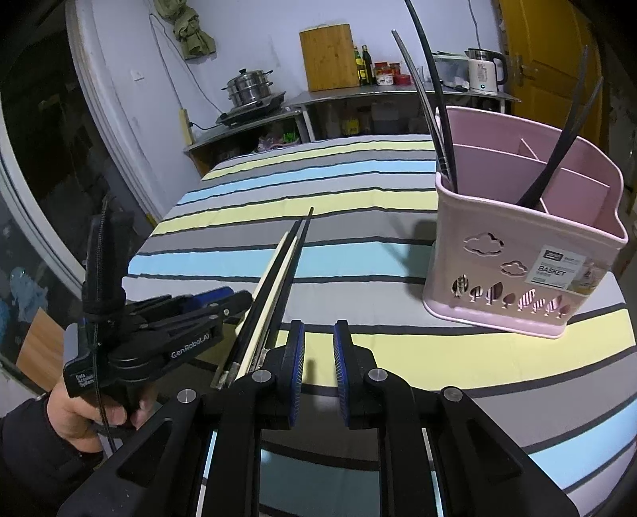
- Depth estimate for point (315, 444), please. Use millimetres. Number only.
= 134
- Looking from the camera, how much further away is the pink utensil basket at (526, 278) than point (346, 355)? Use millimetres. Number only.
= 23
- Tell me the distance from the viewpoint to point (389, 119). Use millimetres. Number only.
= 1211
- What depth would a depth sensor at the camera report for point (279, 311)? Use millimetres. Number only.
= 220
